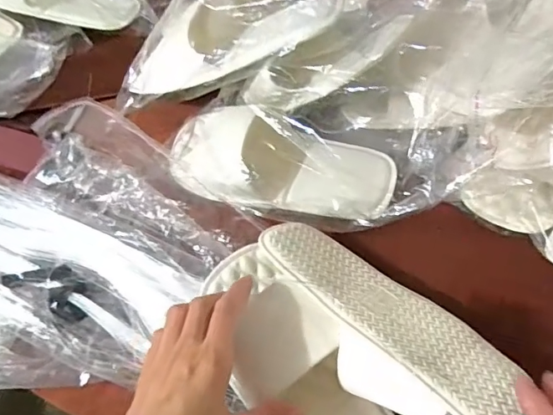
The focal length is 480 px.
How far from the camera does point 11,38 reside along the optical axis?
661 millimetres

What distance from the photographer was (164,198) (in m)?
0.491

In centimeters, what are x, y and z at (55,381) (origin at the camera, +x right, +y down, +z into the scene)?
(-18.5, 14.7, 41.5)

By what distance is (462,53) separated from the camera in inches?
15.93

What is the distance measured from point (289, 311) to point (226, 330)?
0.057 meters

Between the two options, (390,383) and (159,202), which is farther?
(159,202)

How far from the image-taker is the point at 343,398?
0.369m

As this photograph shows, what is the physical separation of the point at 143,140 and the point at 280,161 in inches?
5.06

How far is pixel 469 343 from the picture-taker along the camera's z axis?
0.348 m

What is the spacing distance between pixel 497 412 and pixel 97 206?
15.98 inches

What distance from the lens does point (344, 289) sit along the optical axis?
1.221 ft

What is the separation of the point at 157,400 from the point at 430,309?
214 mm

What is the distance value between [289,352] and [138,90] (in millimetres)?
331

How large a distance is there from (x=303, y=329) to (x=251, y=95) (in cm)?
25.8

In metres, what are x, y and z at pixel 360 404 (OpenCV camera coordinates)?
(0.064, 0.150, 0.364)

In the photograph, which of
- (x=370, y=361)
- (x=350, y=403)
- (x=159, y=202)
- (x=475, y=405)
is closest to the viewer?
(x=475, y=405)

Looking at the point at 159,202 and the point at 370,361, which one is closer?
the point at 370,361

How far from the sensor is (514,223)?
0.421 meters

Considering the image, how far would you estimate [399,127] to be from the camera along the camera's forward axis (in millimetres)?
457

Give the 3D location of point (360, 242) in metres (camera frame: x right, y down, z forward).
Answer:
(0.081, 0.033, 0.458)

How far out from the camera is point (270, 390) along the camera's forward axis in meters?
0.350

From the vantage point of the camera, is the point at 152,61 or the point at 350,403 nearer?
the point at 350,403

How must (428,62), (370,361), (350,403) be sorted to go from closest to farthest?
(370,361), (350,403), (428,62)
